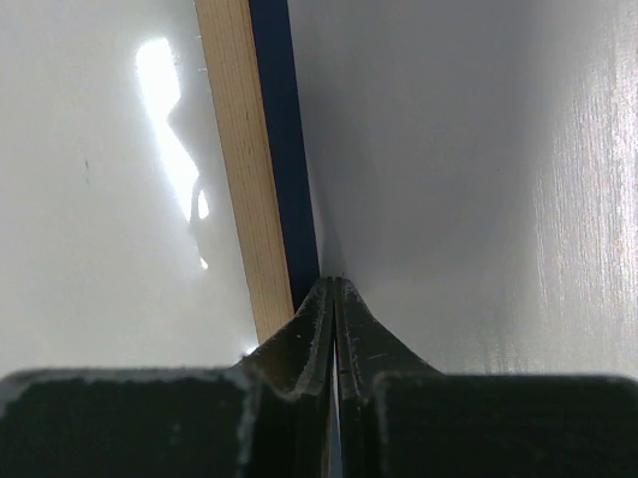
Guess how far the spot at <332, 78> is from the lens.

Approximately 12.4 centimeters.

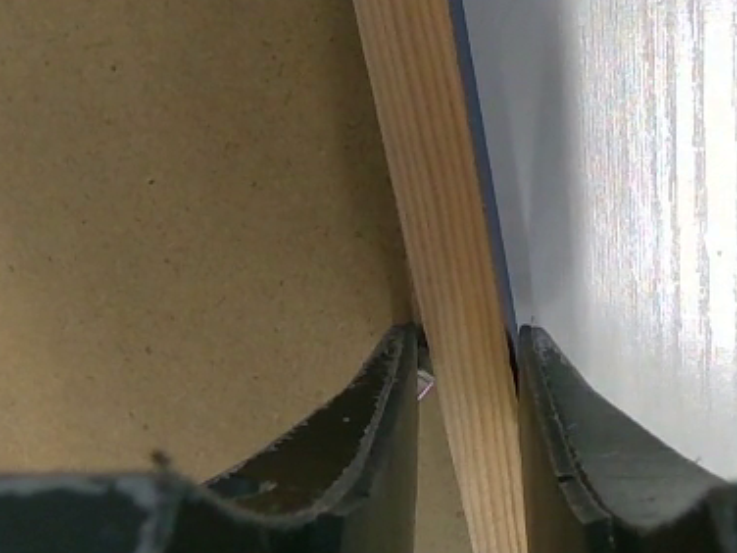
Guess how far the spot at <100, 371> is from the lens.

Approximately 16.4 centimeters.

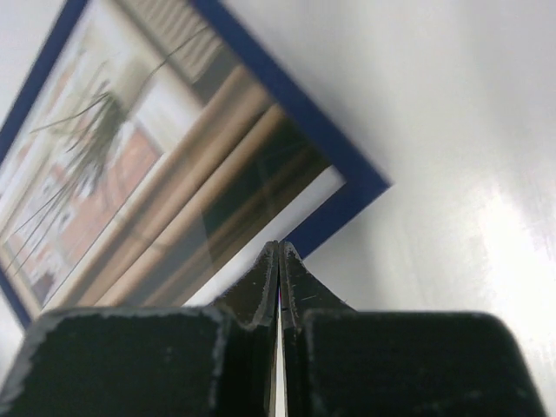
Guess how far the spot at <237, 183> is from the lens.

Approximately 29.4 centimeters.

